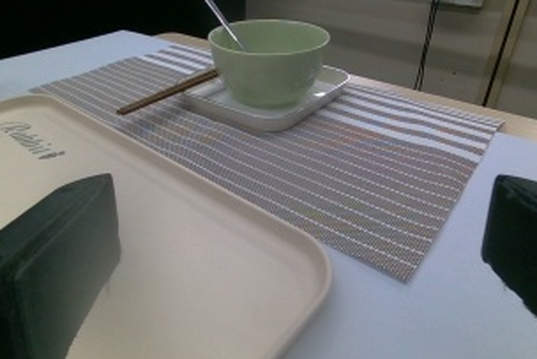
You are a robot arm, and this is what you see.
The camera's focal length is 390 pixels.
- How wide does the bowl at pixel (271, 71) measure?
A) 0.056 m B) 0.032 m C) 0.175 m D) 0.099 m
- D
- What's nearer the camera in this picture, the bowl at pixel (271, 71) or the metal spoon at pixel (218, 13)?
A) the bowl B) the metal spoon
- A
